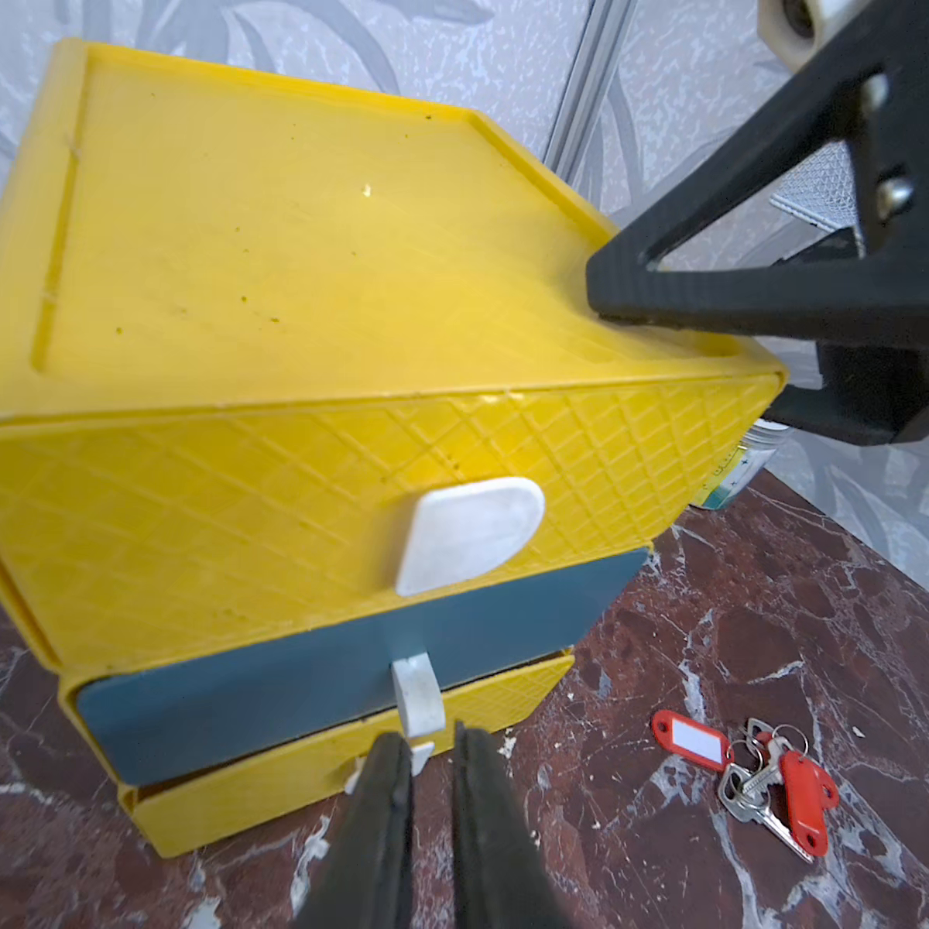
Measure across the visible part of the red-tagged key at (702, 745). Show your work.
Real size ≈ 5.0 cm
Opposite edges: (651, 723), (732, 758)
Size in pixels = √((732 - 651)² + (758 - 723)²) = 88 px
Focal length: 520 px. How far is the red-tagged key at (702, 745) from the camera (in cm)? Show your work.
Distance = focal length × real size / size in pixels = 520 × 5.0 / 88 = 29.5 cm
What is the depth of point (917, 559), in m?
0.514
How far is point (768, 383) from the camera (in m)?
0.133
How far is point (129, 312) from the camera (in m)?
0.095
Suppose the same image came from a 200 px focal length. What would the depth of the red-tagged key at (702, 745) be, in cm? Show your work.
Distance = focal length × real size / size in pixels = 200 × 5.0 / 88 = 11.4 cm
